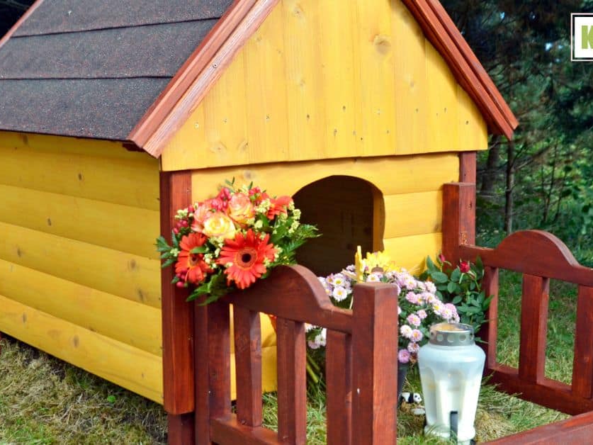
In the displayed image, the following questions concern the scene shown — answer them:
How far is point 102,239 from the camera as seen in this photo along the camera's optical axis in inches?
128

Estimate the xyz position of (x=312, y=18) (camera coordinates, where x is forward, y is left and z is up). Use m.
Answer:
(3.05, -0.06, 0.71)

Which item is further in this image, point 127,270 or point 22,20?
point 22,20

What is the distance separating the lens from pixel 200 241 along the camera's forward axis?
2.61 metres

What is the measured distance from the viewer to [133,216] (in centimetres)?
305

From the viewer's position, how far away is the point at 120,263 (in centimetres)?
316

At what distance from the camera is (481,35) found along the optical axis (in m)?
5.74

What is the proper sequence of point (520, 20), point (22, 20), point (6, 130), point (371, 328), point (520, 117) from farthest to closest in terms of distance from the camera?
point (520, 117)
point (520, 20)
point (22, 20)
point (6, 130)
point (371, 328)

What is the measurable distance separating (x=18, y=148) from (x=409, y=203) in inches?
67.1

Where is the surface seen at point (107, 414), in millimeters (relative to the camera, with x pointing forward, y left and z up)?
(3565, 772, -785)

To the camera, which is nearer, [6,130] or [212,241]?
[212,241]

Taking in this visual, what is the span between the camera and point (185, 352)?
293 centimetres

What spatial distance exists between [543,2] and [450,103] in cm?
214

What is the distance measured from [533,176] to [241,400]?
5.95 metres

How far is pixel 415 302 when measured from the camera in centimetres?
317

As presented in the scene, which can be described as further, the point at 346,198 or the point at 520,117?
the point at 520,117

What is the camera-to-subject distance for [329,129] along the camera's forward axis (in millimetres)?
3128

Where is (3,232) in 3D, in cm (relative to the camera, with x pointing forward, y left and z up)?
(401, 134, -4)

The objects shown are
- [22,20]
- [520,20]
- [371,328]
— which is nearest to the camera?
[371,328]

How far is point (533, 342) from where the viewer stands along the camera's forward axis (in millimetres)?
3334

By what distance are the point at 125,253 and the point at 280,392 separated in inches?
33.4

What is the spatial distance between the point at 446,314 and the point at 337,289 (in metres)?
0.42

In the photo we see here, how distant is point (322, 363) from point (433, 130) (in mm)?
1022
